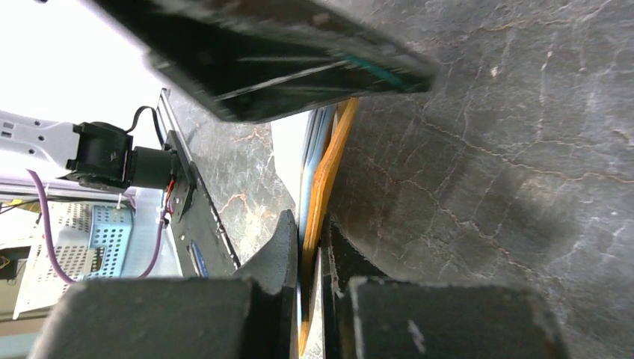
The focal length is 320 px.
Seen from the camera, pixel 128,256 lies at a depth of 782 mm.
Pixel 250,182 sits 313 mm from the camera.
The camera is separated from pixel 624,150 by 103 mm.
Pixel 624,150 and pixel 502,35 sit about 66 mm from each other.
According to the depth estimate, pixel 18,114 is 369 mm from the camera.
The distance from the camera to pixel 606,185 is 106 mm.
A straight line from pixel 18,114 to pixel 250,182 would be 295 mm long.
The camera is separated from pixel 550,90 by 122 mm.
